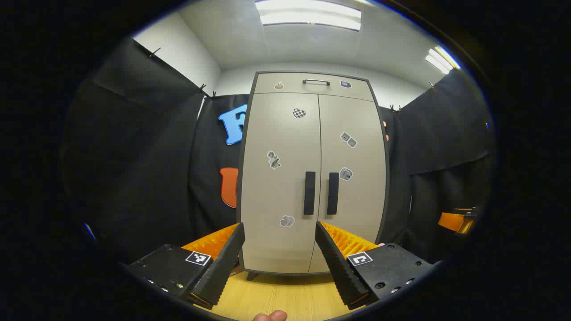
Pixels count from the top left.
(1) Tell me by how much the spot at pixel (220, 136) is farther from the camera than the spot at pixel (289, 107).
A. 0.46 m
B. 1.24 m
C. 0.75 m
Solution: A
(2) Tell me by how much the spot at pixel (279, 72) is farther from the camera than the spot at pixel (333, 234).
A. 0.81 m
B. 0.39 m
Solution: B
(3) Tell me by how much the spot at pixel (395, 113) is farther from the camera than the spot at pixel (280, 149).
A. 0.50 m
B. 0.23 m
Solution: A
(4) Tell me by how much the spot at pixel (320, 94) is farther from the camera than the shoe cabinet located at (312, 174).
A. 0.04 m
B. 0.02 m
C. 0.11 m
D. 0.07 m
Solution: D
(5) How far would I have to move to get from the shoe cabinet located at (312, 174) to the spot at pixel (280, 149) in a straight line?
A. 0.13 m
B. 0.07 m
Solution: A
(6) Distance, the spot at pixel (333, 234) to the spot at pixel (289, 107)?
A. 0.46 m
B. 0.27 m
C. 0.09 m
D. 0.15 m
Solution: A
